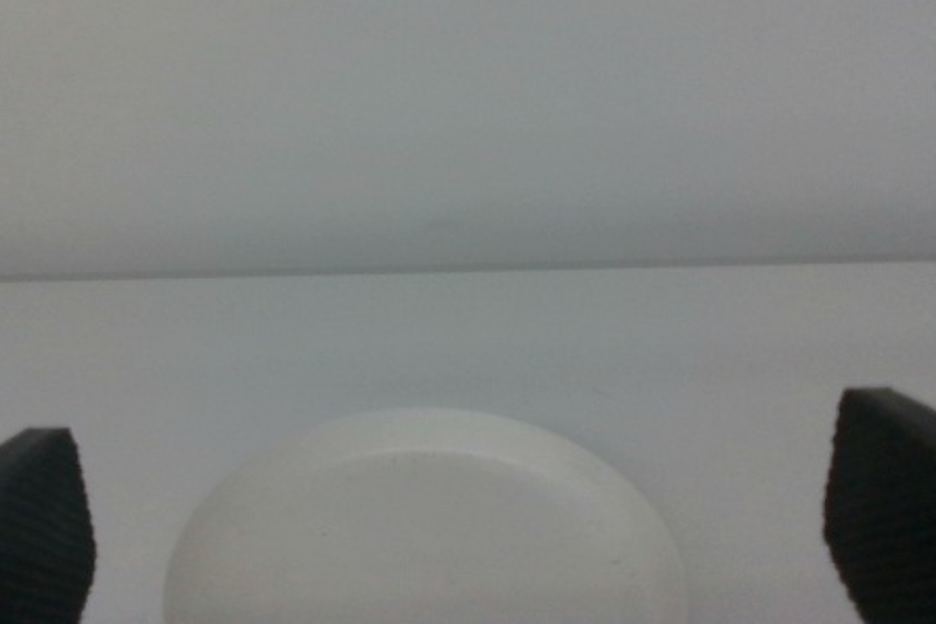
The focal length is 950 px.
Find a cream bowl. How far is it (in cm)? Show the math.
Position in the image: (428, 520)
Edges: (193, 516), (658, 516)
Size in pixels = 658 − 193 = 465 px
True size ≈ 19.2 cm
Distance = focal length × true size ÷ size in pixels = 950 × 19.2 ÷ 465 = 39.2 cm
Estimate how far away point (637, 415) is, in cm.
47.3
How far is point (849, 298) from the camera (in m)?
0.578
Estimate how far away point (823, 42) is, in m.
0.613
